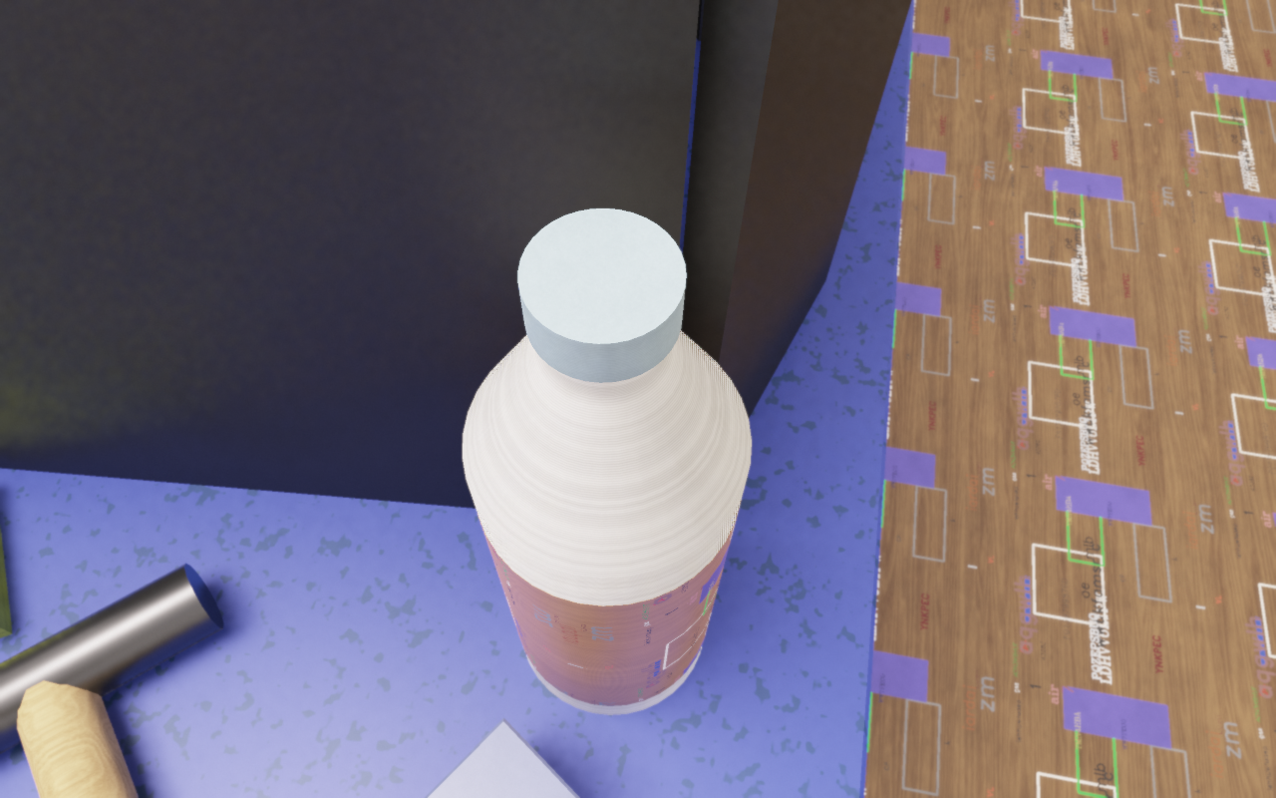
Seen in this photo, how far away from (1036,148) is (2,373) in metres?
1.509

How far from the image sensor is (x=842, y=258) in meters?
0.437

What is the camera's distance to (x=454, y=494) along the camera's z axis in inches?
14.27

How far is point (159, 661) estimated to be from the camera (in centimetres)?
33.1

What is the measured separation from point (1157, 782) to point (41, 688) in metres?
1.102

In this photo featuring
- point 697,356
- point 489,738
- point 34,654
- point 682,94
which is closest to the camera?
point 682,94

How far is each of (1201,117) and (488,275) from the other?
1.669 m

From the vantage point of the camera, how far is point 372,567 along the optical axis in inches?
14.21

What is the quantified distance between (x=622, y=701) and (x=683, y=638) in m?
0.053

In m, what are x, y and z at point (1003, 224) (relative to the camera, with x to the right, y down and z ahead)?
(0.547, -0.260, 1.426)

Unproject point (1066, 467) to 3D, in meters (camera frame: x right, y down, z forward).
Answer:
(0.552, 0.088, 1.227)

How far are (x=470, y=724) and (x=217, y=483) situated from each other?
13.9cm

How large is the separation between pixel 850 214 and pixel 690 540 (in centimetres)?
28.2

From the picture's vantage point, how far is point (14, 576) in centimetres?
35.7

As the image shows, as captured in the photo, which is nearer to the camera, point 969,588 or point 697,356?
point 697,356

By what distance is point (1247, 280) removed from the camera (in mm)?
1380

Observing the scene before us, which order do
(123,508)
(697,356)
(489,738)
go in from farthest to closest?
1. (123,508)
2. (489,738)
3. (697,356)

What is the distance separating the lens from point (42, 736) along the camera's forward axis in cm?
30.5

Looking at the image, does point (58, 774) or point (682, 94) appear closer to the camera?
point (682, 94)

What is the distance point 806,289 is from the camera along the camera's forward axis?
379 millimetres

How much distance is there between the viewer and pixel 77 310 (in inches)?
10.65

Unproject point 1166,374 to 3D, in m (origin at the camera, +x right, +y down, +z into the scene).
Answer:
(0.721, -0.033, 1.299)

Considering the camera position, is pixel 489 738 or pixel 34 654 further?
pixel 34 654
